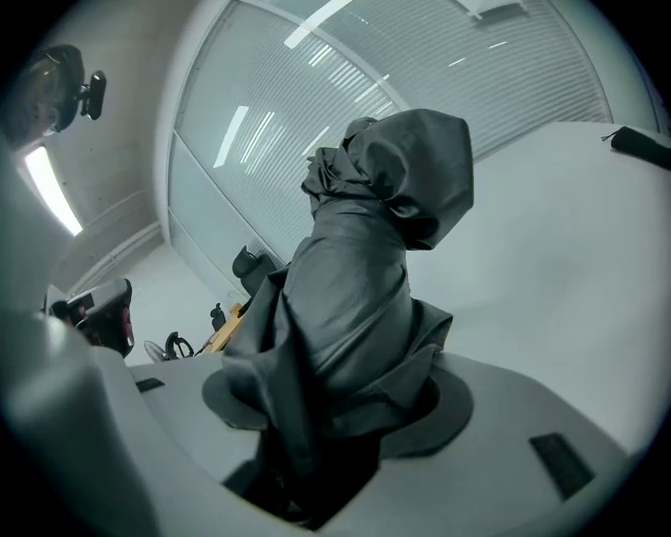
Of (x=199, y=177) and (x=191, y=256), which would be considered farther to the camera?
(x=191, y=256)

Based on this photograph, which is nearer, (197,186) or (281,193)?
(281,193)

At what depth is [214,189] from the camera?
2.917 ft

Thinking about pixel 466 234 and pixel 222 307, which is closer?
pixel 466 234

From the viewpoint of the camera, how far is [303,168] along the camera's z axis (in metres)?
0.651

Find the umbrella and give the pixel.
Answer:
(367, 274)

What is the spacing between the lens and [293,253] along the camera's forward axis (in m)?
1.003

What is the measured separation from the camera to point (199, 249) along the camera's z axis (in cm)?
147.8

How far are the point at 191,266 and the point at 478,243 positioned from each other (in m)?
3.131

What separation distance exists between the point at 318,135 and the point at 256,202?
0.533 m

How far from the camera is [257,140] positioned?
24.33 inches

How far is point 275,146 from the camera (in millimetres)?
619

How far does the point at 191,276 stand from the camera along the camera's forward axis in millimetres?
2027

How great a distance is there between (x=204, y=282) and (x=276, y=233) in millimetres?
2064

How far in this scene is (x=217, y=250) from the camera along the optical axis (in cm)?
132.2

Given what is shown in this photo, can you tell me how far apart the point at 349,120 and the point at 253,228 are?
0.852 metres

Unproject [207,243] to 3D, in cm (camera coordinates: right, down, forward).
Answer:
(-130.7, -21.7, 133.6)

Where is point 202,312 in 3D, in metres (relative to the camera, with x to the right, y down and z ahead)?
(-2.098, 0.730, 2.007)
